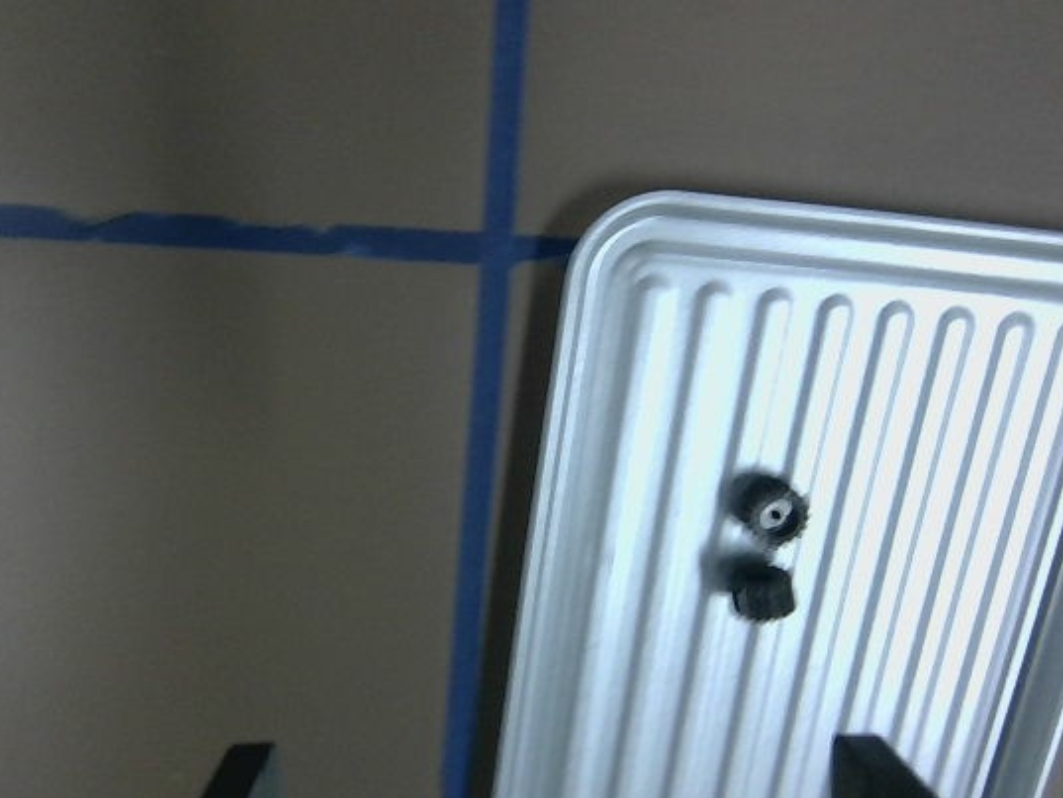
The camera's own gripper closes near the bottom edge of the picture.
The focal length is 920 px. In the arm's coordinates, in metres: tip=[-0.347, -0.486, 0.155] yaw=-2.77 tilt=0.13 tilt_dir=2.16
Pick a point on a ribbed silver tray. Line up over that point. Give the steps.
Ribbed silver tray: pixel (814, 698)
Where the gripper would land: (505, 502)
Offset right in the picture: about 0.112 m
Offset up in the picture: about -0.078 m
Picture right, in the arm's axes = (cos(yaw), sin(yaw)) = (cos(-2.77), sin(-2.77)) = (-0.932, -0.363)
Picture up, in the arm's axes = (-sin(yaw), cos(yaw)) = (0.363, -0.932)
Move = offset right * picture right + offset up * picture up = 0.112 * (-0.932, -0.363) + (-0.078) * (0.363, -0.932) = (-0.133, 0.032) m
Target = tip + move = (-0.347, -0.486) + (-0.133, 0.032) = (-0.480, -0.454) m
Distance to move = sqrt((-0.133)^2 + 0.032^2) = 0.137 m
Lined up before moving (within 0.02 m)? 0.137 >= 0.02, so no
